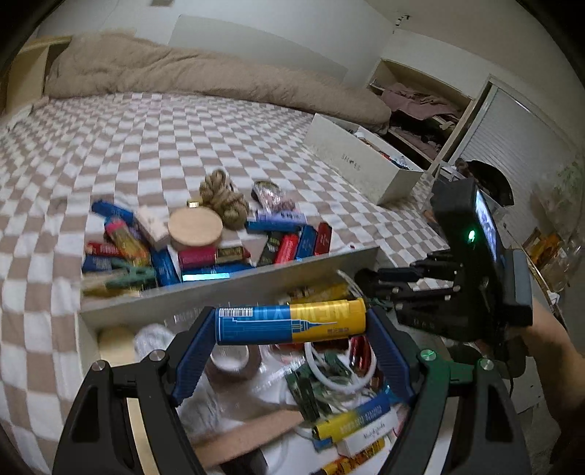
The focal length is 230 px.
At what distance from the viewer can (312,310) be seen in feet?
0.365

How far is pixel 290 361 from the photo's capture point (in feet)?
0.590

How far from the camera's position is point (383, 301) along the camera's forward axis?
0.243m

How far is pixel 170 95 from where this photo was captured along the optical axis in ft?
2.030

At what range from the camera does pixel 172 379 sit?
0.203 ft

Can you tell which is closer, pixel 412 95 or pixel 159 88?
pixel 159 88

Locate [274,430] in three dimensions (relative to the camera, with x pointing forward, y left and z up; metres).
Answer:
(0.116, 0.011, -0.123)

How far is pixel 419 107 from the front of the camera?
1054mm

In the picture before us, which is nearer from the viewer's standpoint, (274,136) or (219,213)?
(219,213)

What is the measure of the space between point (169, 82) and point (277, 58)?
0.704 metres

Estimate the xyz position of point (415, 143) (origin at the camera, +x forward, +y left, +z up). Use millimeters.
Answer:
(1213, -840, 718)

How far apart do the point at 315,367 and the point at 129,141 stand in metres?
0.517

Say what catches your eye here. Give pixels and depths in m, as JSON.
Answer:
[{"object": "blue-yellow lighter", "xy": [291, 324], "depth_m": 0.108}, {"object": "box", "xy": [227, 289], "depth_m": 0.164}]

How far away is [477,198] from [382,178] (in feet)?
1.369

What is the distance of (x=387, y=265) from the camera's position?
26.3 centimetres

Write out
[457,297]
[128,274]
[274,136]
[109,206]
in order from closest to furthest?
[457,297]
[128,274]
[109,206]
[274,136]

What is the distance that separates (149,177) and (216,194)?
14.2 cm

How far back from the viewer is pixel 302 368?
0.547 ft
